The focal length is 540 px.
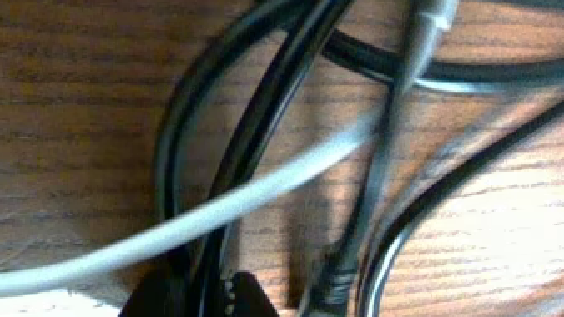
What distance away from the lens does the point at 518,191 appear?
0.125m

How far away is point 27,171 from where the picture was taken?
2.89 inches

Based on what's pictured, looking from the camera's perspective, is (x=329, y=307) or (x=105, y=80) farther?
(x=329, y=307)

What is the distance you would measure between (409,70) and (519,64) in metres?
0.027

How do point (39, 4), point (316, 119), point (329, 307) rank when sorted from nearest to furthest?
1. point (39, 4)
2. point (316, 119)
3. point (329, 307)

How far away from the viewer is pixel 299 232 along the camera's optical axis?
0.336 ft

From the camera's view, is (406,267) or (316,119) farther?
(406,267)

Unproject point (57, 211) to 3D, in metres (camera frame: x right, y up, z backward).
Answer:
(-0.034, -0.008, -0.079)

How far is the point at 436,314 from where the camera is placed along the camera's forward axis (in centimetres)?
13.6

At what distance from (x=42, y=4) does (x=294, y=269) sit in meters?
0.067

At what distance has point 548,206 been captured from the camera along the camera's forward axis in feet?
0.436

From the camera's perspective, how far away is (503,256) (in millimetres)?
136

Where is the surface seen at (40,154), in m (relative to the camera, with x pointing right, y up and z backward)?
(-0.034, 0.000, -0.073)

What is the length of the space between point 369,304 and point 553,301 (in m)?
0.064

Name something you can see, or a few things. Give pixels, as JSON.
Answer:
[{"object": "black cable strand", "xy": [277, 84]}]

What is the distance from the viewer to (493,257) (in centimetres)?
13.4

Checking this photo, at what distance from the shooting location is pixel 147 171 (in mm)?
82

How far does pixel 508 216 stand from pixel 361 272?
37 millimetres
